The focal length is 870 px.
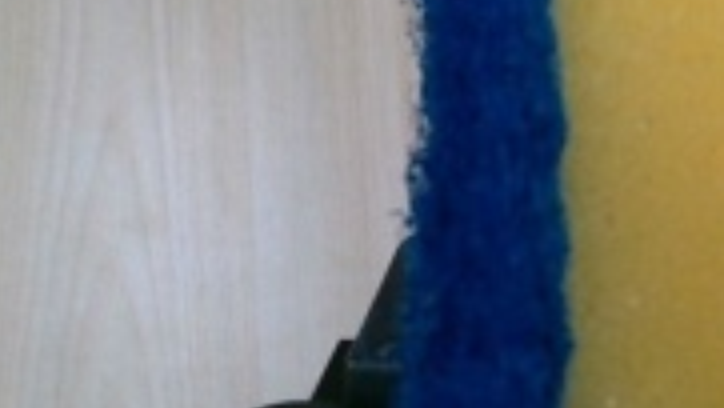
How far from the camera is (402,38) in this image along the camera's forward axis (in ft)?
0.826

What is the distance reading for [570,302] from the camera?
59 mm

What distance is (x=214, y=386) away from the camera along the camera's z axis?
0.227 meters

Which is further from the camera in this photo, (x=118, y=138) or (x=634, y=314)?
(x=118, y=138)

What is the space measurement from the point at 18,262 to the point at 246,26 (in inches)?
3.45

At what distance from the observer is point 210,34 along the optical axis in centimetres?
26.3

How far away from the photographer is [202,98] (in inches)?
10.09

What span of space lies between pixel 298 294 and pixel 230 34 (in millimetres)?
81

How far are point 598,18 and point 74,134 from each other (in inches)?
8.52

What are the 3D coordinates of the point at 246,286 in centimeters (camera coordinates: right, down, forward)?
(-2.9, 2.1, 23.4)

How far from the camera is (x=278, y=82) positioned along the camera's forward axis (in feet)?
0.833

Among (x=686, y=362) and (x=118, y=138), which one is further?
(x=118, y=138)

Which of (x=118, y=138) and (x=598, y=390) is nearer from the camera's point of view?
(x=598, y=390)

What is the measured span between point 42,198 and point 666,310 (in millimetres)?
222

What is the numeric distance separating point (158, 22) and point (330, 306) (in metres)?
0.101

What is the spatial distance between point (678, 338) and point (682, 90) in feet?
0.060

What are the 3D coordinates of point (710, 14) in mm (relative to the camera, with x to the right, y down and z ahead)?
(26, -15, 63)

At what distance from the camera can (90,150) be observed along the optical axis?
0.841 feet

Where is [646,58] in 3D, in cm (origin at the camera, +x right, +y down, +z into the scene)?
(2.1, -1.1, 6.3)

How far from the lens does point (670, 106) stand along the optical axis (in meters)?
0.061

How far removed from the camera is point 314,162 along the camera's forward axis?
0.798 ft
